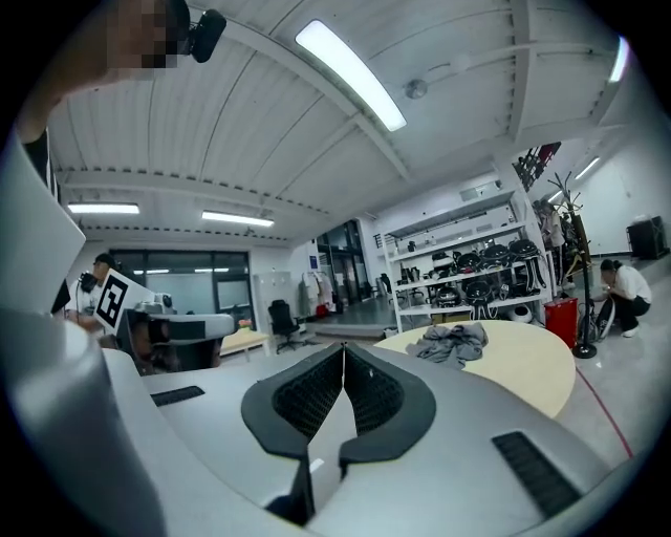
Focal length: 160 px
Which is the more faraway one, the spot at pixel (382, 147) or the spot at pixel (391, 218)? the spot at pixel (391, 218)
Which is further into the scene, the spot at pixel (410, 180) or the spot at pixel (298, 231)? the spot at pixel (298, 231)
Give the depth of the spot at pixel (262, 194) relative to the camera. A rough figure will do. 2.4 meters
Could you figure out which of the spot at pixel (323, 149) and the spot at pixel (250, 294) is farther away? the spot at pixel (250, 294)
